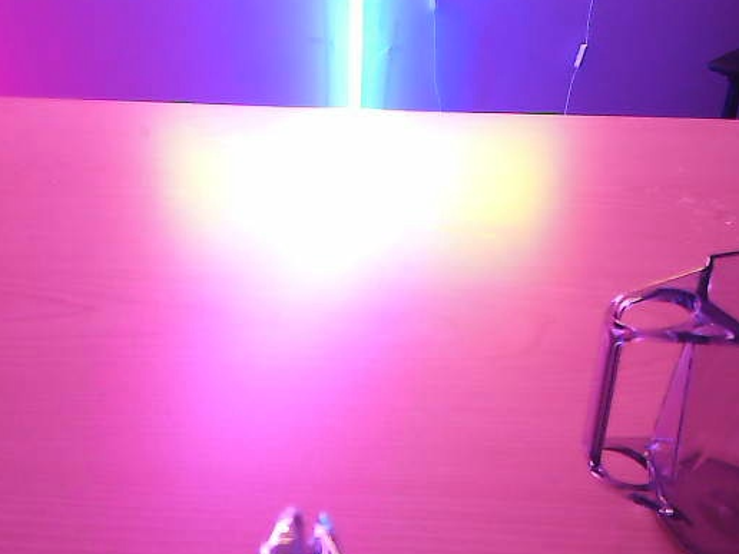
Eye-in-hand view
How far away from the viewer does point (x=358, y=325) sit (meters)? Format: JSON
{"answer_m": 0.372}
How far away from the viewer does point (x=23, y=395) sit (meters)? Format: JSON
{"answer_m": 0.317}
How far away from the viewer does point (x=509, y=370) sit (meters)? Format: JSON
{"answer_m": 0.341}
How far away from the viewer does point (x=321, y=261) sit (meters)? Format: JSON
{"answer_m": 0.430}
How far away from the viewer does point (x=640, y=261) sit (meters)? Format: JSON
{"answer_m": 0.438}
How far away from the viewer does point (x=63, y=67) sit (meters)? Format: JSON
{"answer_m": 1.773}
